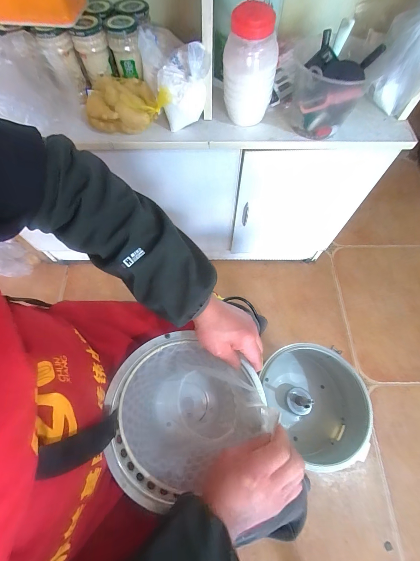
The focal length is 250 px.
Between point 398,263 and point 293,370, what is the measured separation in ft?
2.899

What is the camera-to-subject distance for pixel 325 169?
671mm

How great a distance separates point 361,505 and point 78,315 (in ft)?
3.460

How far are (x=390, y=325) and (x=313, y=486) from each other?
0.679m

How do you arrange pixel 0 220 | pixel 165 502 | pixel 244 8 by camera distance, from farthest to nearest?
pixel 244 8 > pixel 165 502 > pixel 0 220

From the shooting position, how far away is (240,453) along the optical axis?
0.307 meters

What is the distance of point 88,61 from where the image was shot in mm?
562

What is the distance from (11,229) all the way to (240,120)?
0.536 metres

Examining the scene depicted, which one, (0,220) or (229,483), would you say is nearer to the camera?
(0,220)

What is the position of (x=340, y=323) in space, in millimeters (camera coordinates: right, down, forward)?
(531, 173, 1035)

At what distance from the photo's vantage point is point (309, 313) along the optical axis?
42.20 inches

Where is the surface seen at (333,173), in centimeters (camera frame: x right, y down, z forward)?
(33.0, -28.7, 68.3)

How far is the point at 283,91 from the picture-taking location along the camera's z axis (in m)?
0.610

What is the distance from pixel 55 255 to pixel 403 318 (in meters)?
1.519

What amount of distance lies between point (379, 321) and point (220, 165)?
3.050 ft

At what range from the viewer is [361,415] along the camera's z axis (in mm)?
632

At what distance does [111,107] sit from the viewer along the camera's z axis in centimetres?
56.3

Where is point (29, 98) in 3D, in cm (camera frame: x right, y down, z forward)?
(-37.0, -37.4, 52.2)

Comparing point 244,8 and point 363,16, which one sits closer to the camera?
point 244,8

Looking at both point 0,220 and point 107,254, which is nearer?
point 0,220

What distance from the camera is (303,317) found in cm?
106.8

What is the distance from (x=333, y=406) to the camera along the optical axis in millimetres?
663

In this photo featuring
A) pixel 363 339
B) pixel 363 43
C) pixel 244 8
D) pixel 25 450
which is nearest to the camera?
pixel 25 450
